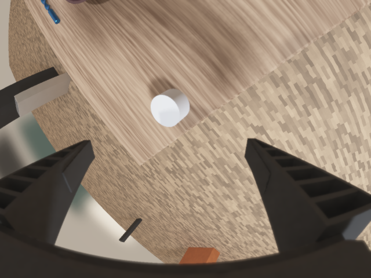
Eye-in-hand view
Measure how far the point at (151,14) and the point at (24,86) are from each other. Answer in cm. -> about 250.6 cm
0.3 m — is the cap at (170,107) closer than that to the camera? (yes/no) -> yes
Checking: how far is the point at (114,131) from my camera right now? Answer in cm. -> about 23.7 cm
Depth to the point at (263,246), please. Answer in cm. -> about 174.4 cm
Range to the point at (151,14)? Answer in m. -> about 0.129 m
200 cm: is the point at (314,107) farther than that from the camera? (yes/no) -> no
